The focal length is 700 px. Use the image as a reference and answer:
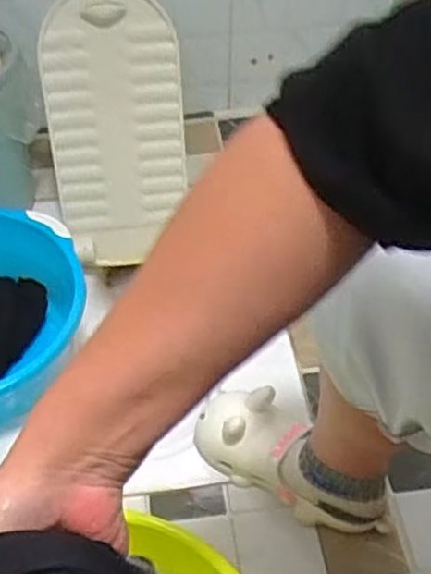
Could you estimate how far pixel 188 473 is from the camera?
0.872m

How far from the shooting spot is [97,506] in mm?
328

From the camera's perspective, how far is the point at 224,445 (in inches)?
34.01

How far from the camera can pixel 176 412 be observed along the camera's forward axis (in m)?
0.330

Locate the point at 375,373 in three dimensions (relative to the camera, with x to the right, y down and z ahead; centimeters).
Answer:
(11.4, 6.3, 50.2)

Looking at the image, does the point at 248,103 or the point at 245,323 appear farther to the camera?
the point at 248,103

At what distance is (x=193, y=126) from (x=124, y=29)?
0.348 m

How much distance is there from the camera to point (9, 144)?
1080 millimetres

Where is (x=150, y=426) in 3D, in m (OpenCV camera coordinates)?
(-0.031, 0.067, 0.329)

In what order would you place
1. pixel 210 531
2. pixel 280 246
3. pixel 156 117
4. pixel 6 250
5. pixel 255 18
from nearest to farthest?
pixel 280 246 → pixel 210 531 → pixel 6 250 → pixel 156 117 → pixel 255 18

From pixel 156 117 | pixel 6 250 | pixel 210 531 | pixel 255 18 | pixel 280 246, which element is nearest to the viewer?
pixel 280 246

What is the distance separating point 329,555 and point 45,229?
1.923ft

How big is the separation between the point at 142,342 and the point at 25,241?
0.756m

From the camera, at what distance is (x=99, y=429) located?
0.321 metres

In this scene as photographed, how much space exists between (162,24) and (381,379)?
76.4cm

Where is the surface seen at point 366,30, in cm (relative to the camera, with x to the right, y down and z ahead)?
(6.5, -11.1, 31.4)

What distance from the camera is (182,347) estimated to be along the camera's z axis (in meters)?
0.317

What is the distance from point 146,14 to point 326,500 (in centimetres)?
74.4

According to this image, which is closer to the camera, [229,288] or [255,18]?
[229,288]

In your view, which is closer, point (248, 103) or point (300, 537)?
point (300, 537)

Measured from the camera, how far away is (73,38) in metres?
1.075

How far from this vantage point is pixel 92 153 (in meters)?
1.141

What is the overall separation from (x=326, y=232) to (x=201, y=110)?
1.166m
